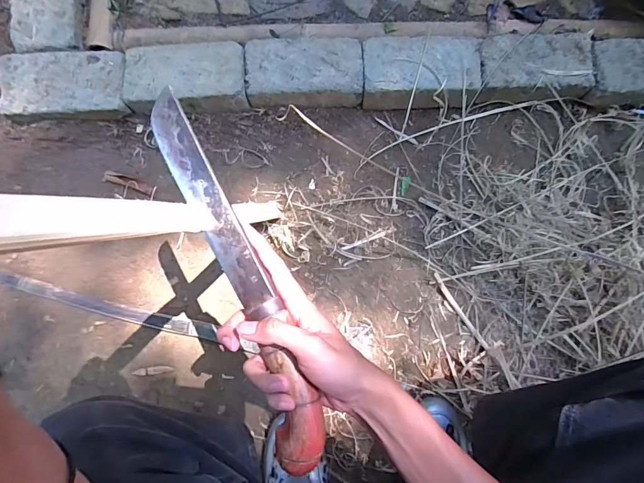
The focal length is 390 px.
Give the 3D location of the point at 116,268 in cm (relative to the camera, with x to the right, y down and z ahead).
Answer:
(-35.9, 4.8, 69.3)

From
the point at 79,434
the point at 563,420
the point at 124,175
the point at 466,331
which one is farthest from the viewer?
the point at 124,175

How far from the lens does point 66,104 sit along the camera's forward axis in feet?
2.255

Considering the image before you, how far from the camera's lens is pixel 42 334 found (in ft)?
2.233

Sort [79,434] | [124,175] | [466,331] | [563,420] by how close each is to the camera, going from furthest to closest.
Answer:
[124,175] > [466,331] > [563,420] > [79,434]

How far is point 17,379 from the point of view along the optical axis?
0.659 metres

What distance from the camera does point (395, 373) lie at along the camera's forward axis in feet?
2.145

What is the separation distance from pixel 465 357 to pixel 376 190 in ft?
1.099

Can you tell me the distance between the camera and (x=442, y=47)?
2.220 feet

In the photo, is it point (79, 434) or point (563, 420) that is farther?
point (563, 420)

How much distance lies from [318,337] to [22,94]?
2.368 ft

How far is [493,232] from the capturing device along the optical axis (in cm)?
66.4

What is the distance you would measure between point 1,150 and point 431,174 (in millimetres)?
788

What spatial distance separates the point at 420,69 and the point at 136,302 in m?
0.645

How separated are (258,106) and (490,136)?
444 millimetres

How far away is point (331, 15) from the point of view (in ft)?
2.393

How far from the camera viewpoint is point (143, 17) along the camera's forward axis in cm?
73.2

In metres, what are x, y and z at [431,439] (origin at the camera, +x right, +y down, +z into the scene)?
(0.090, 0.163, 0.313)

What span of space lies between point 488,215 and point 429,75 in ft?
0.885

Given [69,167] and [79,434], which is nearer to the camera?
[79,434]

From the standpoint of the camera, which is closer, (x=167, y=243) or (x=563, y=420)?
(x=563, y=420)

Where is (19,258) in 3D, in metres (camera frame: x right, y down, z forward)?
(-0.529, 0.031, 0.698)

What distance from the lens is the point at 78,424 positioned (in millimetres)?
282
